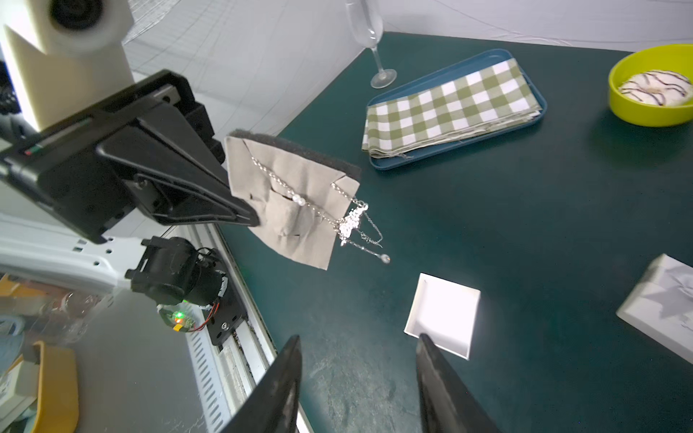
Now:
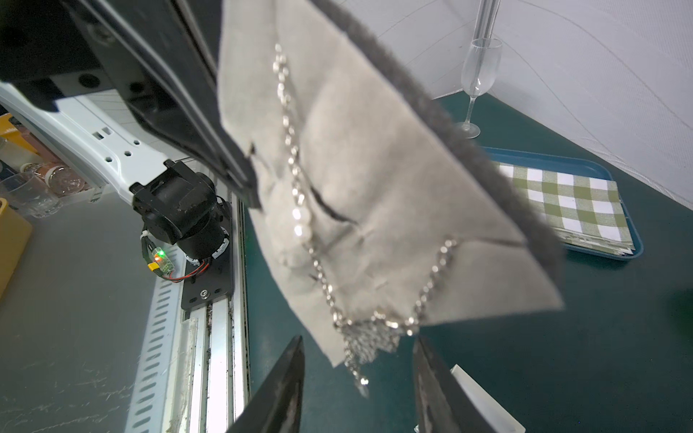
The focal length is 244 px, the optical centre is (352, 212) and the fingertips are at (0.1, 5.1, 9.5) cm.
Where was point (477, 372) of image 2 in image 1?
[439, 266]
